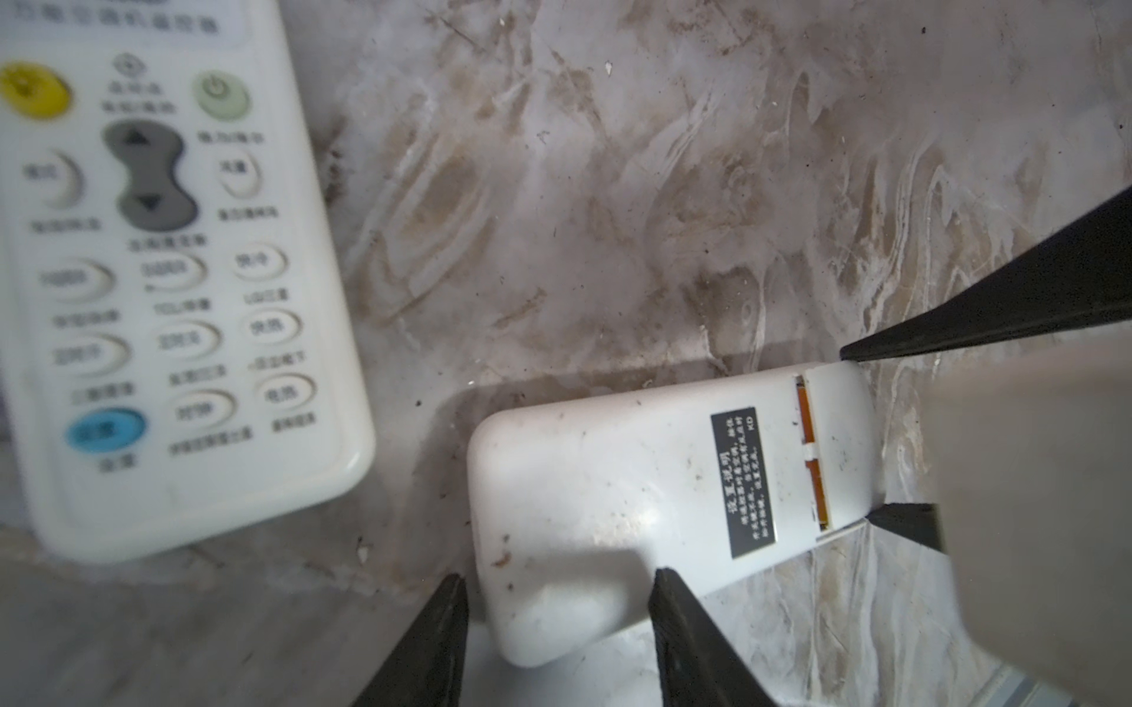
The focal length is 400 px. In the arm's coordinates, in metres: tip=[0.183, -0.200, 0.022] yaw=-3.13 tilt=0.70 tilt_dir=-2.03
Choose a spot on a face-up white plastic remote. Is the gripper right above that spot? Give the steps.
Face-up white plastic remote: at (171, 276)
Going straight down, the gripper lands at: (554, 602)
Gap right in the image ~ -0.073 m
Gap up in the image ~ 0.062 m
Image right, in the arm's axes = (cos(yaw), sin(yaw)) = (cos(-3.13), sin(-3.13)) = (-1.000, -0.012)
Image up, in the arm's axes = (-sin(yaw), cos(yaw)) = (0.012, -1.000)
Move = gap right * image right + gap up * image up = -0.073 * (-1.000, -0.012) + 0.062 * (0.012, -1.000) = (0.074, -0.061) m
Goal = tip + move = (0.183, -0.200) + (0.074, -0.061) = (0.257, -0.261) m
Length of the move = sqrt(0.074**2 + (-0.061)**2) = 0.096 m
Lined up (within 0.02 m)? 0.096 >= 0.02, so no
